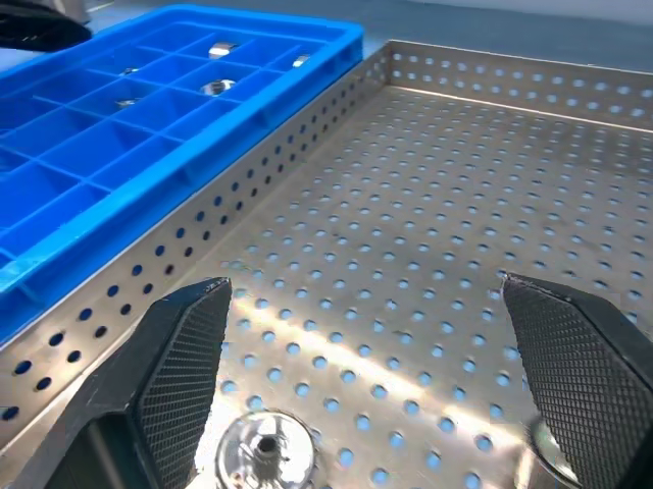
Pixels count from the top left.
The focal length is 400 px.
point (x=630, y=417) camera distance - 0.061 meters
point (x=630, y=128) depth beyond point (x=252, y=256) - 0.073 meters
lens-to-point (x=308, y=372) distance - 0.200 meters
point (x=468, y=116) z-depth - 0.361 meters
